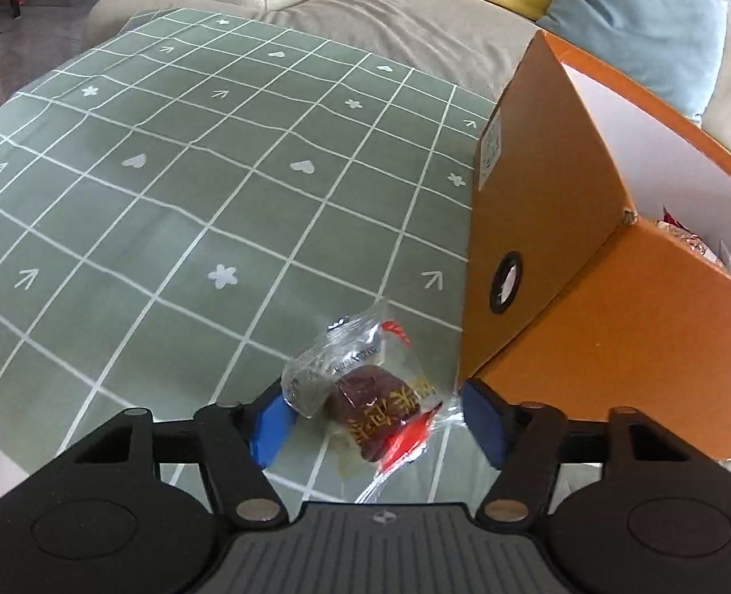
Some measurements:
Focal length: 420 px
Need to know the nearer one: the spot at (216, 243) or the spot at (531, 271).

the spot at (531, 271)

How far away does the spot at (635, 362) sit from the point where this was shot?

about 0.133 m

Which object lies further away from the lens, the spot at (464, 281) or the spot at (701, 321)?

the spot at (464, 281)

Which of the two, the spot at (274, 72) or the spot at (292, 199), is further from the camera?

the spot at (274, 72)

